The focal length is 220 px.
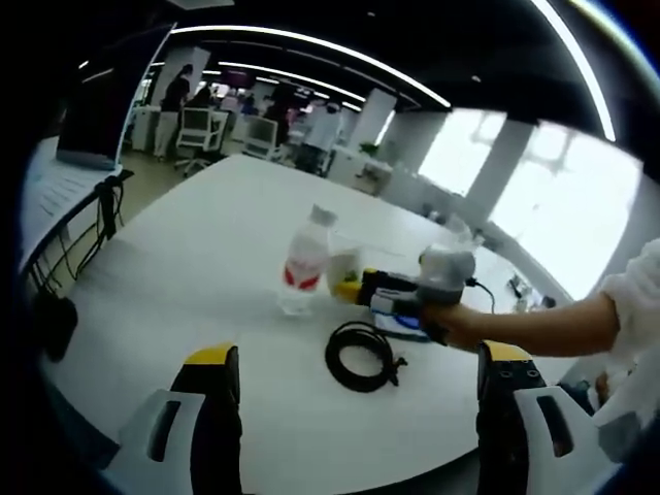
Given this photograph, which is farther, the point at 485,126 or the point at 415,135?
the point at 415,135

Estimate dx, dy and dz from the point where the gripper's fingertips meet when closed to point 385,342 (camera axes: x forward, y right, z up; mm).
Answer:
(209, 57, -93)

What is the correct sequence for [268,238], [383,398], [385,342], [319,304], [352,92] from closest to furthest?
[383,398] → [385,342] → [319,304] → [268,238] → [352,92]

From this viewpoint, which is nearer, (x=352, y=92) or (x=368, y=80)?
(x=368, y=80)

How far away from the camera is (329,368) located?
0.885 feet

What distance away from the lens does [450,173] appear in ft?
11.56

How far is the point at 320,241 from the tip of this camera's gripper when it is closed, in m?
0.16

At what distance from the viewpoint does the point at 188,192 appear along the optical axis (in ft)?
1.53

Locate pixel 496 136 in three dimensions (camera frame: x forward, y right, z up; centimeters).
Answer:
(262.7, 236.9, 192.9)

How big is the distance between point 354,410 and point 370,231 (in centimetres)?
58.4

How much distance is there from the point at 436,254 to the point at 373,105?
229.90 inches

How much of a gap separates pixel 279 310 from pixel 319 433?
193 mm

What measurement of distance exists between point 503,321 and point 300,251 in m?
0.28

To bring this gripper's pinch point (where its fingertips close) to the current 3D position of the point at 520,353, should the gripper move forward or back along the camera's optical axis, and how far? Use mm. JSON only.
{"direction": "back", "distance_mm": 50}

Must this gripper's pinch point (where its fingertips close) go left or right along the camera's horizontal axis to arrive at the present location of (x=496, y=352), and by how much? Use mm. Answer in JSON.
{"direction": "right", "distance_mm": 71}

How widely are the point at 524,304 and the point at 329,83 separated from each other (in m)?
6.25

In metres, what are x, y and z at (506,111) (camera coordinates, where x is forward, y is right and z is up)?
(2.414, 2.627, 2.417)

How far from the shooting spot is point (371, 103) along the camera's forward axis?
15.240 feet

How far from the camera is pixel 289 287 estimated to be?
0.961 ft

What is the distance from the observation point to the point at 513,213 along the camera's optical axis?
228.4 centimetres

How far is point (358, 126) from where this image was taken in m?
4.87

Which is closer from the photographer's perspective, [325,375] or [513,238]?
[325,375]

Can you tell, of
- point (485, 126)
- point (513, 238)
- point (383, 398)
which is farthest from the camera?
point (485, 126)

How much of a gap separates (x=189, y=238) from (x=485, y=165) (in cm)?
373.3

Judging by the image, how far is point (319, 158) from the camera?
269.6cm

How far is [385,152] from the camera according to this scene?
223.22 inches

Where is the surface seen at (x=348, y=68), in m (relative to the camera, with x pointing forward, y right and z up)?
(3.719, -0.090, 4.301)
